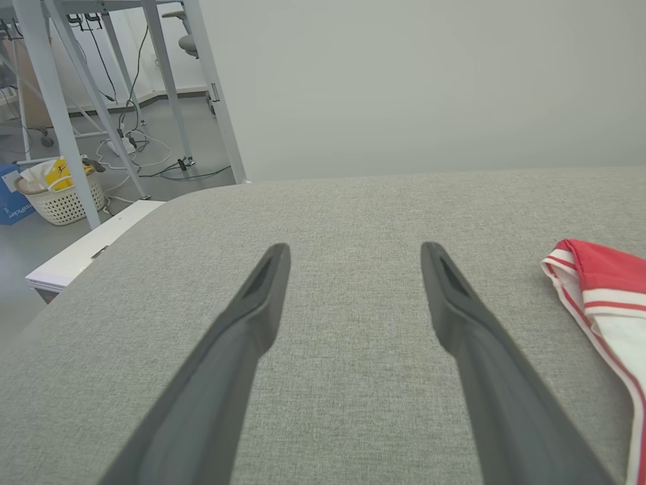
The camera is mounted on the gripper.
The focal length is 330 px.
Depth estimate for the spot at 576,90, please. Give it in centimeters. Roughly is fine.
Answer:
~53cm.
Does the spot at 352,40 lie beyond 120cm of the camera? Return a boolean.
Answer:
False
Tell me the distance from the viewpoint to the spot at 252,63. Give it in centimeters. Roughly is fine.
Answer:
~62cm.
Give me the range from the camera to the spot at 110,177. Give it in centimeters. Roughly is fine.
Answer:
~164cm.
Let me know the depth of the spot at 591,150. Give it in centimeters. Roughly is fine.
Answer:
~59cm.
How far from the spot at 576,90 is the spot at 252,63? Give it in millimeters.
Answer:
~592mm.
